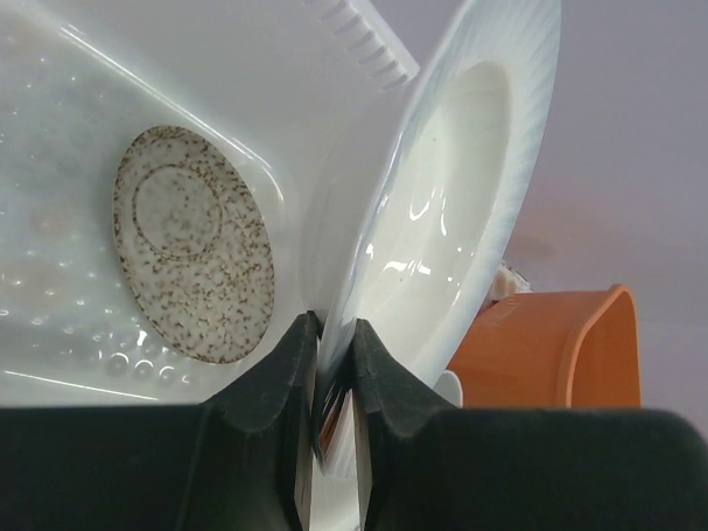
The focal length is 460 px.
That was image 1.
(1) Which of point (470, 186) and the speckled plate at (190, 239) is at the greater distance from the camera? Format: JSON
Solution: {"value": "speckled plate at (190, 239)"}
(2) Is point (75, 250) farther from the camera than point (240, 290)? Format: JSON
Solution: {"value": false}
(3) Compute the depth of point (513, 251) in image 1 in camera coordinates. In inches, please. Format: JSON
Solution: {"value_in": 26.0}
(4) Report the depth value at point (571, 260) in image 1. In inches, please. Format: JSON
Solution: {"value_in": 25.2}
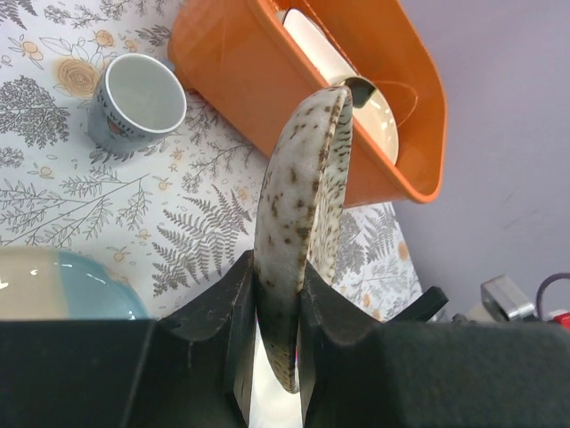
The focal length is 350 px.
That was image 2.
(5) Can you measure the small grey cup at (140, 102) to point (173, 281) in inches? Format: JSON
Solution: {"value_in": 6.9}
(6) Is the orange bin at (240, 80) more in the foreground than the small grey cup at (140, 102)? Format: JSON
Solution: {"value": false}
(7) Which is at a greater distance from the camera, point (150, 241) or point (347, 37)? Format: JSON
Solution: {"value": "point (347, 37)"}
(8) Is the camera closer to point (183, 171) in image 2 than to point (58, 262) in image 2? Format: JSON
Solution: {"value": false}
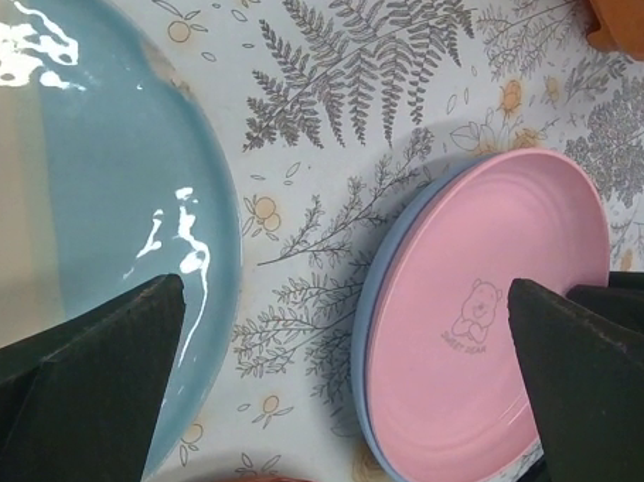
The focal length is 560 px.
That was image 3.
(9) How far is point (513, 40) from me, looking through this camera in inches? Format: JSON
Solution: {"value_in": 12.8}
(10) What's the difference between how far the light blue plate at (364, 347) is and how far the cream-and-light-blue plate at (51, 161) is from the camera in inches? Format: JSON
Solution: {"value_in": 3.2}
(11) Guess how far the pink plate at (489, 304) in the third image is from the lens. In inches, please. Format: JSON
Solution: {"value_in": 13.1}
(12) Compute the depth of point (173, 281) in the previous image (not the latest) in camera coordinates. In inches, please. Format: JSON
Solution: {"value_in": 14.2}
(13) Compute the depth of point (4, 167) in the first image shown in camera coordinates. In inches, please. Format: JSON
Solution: {"value_in": 9.7}
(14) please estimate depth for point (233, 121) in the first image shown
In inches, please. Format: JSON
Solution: {"value_in": 12.7}
